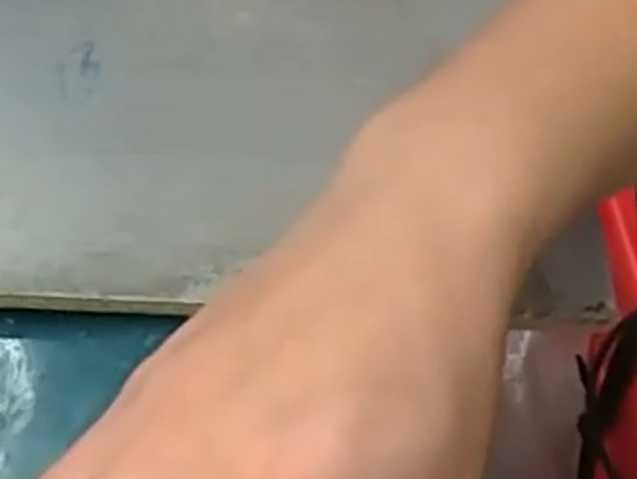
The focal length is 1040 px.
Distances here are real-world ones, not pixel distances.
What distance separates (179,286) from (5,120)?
10.0 centimetres

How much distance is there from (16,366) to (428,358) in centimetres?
16.4

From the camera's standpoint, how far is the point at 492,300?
0.232m

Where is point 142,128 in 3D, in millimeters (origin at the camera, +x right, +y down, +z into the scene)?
(-65, -41, 382)

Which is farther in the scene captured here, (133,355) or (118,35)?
(118,35)

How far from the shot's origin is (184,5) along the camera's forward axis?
1.389 feet

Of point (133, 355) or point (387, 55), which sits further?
point (387, 55)

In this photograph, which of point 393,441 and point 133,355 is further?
point 133,355

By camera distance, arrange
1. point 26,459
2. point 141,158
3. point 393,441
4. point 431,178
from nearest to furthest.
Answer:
point 393,441 → point 431,178 → point 26,459 → point 141,158

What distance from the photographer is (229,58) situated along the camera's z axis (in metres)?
0.404

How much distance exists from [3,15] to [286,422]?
10.60 inches

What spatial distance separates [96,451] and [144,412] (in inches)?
0.56

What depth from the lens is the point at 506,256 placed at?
0.238m

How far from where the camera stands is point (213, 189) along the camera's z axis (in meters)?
0.365

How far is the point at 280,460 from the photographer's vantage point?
0.663 feet

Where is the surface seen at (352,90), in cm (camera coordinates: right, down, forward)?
(1.3, -5.6, 39.3)

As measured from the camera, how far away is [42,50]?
1.319 feet

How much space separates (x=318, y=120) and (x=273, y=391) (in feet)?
0.622

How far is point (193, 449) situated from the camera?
208mm

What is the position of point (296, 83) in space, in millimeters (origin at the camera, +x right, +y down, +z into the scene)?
(-9, -60, 398)

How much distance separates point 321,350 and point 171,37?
8.97 inches

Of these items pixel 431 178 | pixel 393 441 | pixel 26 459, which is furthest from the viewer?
pixel 26 459

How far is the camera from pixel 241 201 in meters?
0.363
